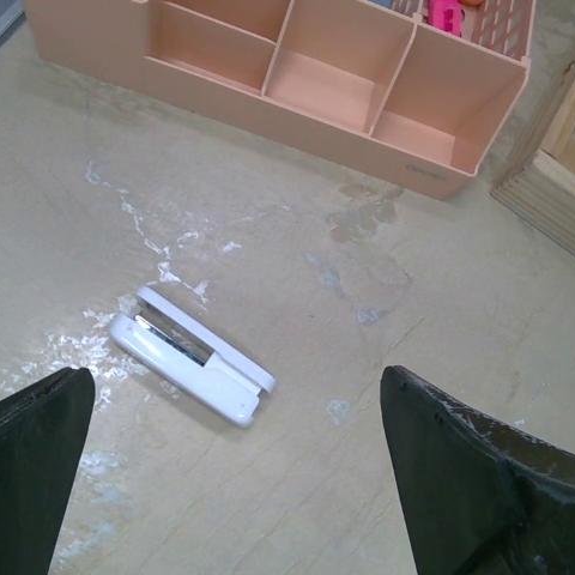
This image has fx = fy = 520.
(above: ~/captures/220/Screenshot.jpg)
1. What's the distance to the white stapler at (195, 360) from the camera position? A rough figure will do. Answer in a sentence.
I'd estimate 31 cm.
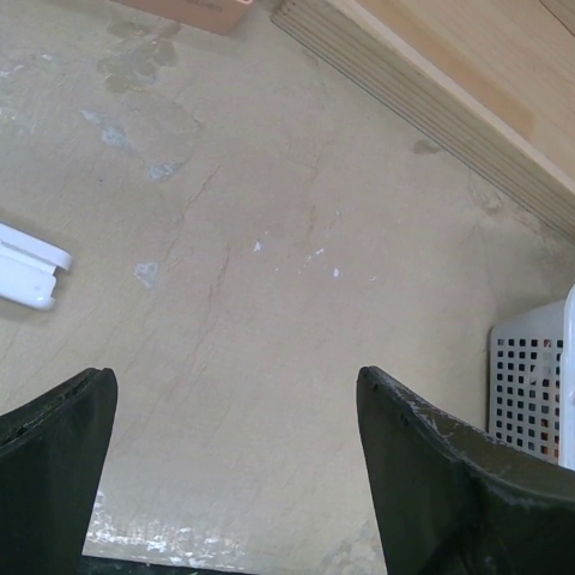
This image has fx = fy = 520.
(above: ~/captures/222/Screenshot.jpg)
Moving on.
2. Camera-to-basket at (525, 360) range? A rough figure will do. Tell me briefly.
Roughly 43 cm.
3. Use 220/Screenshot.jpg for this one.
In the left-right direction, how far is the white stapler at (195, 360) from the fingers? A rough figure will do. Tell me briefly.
Roughly 3 cm left for the white stapler at (195, 360).
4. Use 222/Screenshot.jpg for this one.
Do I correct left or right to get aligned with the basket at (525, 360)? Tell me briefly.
Right.
